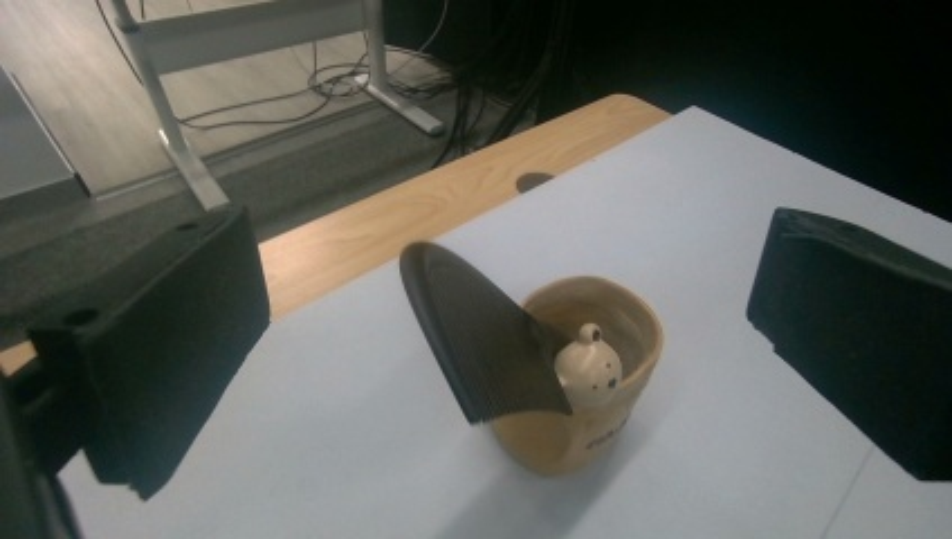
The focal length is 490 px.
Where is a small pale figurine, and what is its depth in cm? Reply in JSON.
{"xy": [587, 360], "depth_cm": 19.6}
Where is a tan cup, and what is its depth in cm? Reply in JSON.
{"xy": [553, 443], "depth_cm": 23.6}
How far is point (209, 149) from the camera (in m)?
1.52
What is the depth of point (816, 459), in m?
0.28
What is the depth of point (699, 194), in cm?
45.7
